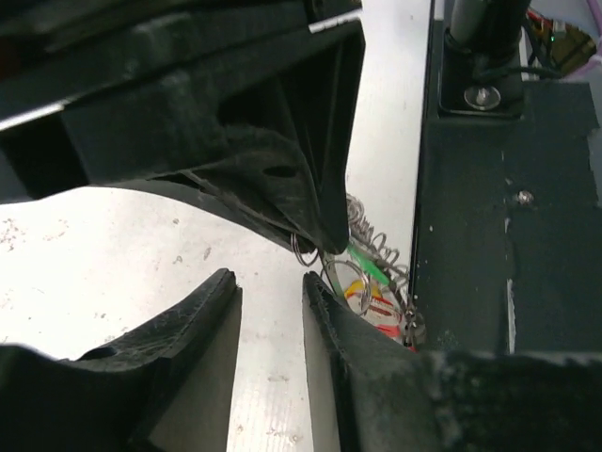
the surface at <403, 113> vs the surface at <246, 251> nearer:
surface at <246, 251>
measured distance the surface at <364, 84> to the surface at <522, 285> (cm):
23
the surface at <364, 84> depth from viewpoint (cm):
40
